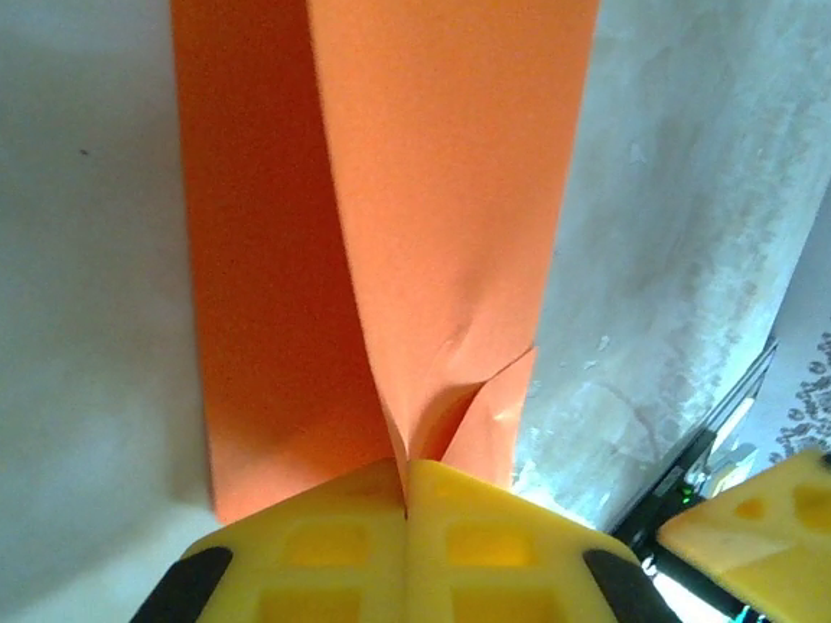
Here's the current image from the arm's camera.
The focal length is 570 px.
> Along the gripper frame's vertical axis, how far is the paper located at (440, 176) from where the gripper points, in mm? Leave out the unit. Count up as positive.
43
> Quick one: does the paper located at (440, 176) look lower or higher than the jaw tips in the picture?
higher
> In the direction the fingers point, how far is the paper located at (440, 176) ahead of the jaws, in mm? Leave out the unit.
35
